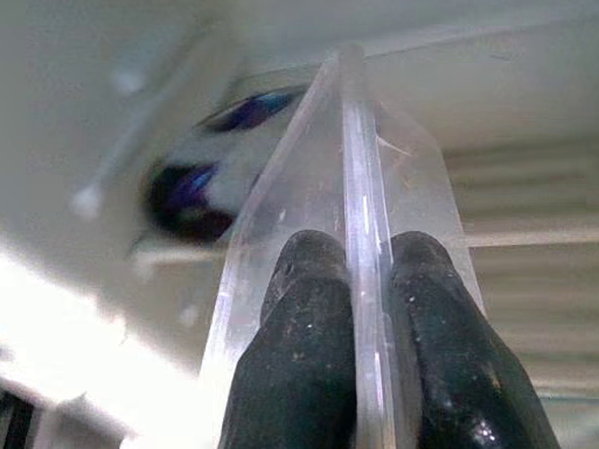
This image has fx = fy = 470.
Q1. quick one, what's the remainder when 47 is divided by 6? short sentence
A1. The remainder is 5.

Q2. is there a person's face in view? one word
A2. No

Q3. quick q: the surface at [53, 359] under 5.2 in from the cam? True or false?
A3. false

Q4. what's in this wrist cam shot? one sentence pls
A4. Two black gripper fingertips and a clear plastic piece are in the foreground, with a blurry rounded object and pale surfaces behind them.

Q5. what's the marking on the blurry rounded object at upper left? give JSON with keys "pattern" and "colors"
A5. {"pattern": "dark patches on a light base", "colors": ["white", "dark blue-purple"]}

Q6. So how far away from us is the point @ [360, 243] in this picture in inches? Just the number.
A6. 3.3

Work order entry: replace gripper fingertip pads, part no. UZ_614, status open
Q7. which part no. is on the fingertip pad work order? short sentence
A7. The part number is UZ_614.

